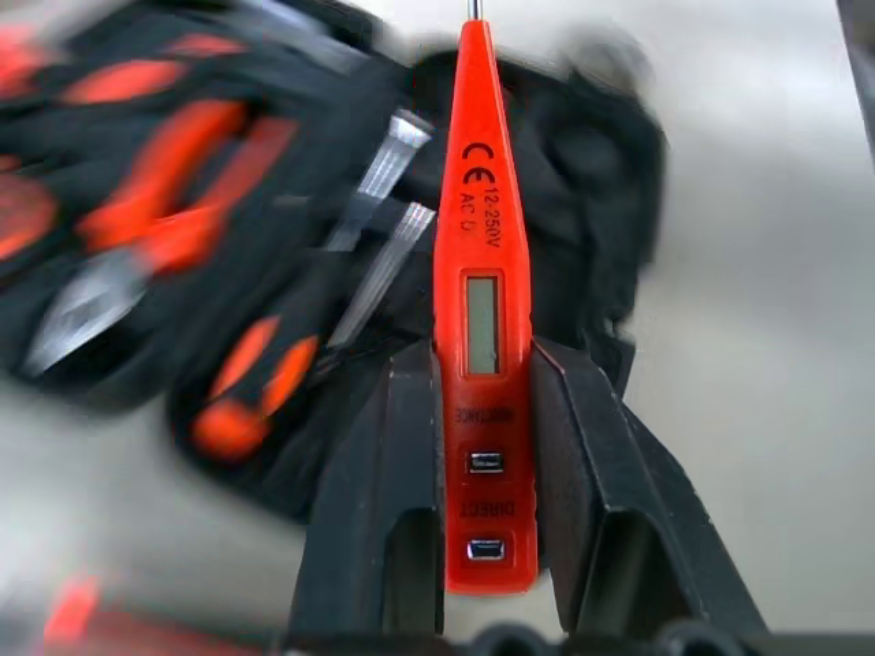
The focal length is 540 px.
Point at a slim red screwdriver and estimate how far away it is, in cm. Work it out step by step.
Pixel: (481, 302)
Opposite edges: (433, 298), (529, 295)
Span in pixels = √((529 − 433)² + (298 − 295)²) = 96 px
Physical span ≈ 1.7 cm
Distance from the camera = focal length × physical span ÷ span in pixels = 540 × 1.7 ÷ 96 = 9.6 cm
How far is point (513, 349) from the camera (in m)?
0.091
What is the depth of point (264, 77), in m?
0.232
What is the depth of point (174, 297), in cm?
18.1
